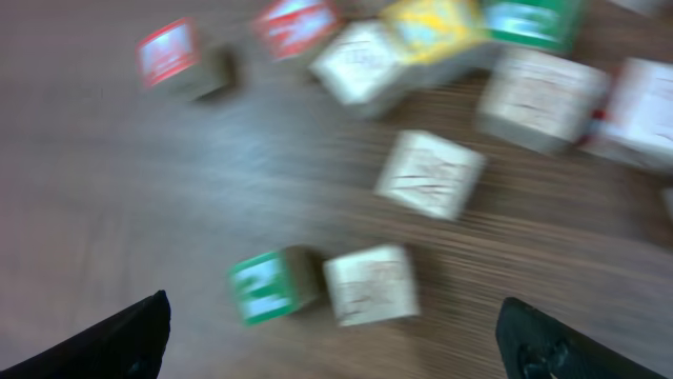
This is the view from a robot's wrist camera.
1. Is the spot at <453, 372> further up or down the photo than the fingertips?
Down.
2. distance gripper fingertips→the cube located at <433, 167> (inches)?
3 in.
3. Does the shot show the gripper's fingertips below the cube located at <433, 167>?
Yes.
